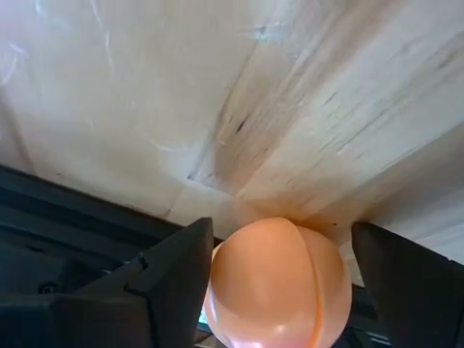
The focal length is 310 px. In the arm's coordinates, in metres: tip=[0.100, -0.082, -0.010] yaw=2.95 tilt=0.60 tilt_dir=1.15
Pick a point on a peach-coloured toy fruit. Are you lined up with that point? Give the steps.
Peach-coloured toy fruit: at (278, 289)
Where the gripper would land if lowered straight down: (285, 231)
Gap right in the image ≈ 0.000 m
Gap up in the image ≈ -0.003 m
Image right, in the arm's axes = (cos(yaw), sin(yaw)) = (cos(2.95), sin(2.95)) = (-0.982, 0.190)
Image up, in the arm's axes = (-sin(yaw), cos(yaw)) = (-0.190, -0.982)
Move = gap right × image right + gap up × image up = 0.000 × (-0.982, 0.190) + (-0.003) × (-0.190, -0.982) = (0.001, 0.003) m
Target = tip + move = (0.100, -0.082) + (0.001, 0.003) = (0.101, -0.079) m
Length of the move = √(0.001² + 0.003²) = 0.003 m
Lined up (within 0.02 m)? 0.003 < 0.02, so yes
